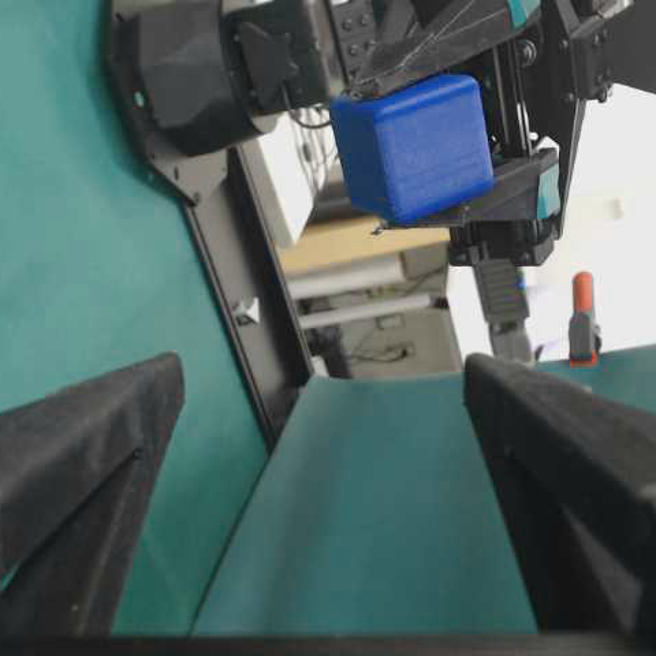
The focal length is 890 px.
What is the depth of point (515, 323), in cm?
243.1
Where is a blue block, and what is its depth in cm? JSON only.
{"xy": [413, 146], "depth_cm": 27.9}
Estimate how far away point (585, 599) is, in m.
0.12
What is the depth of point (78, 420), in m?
0.11
